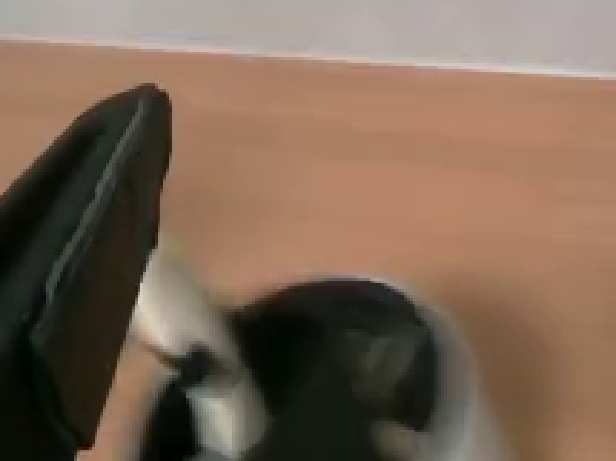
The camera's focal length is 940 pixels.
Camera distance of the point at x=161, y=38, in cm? approximately 108.0 centimetres
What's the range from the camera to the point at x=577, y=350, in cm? approximately 62.1 centimetres
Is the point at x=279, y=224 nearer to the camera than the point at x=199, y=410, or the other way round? the point at x=199, y=410
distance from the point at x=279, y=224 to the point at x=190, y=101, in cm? approximately 22.9 centimetres
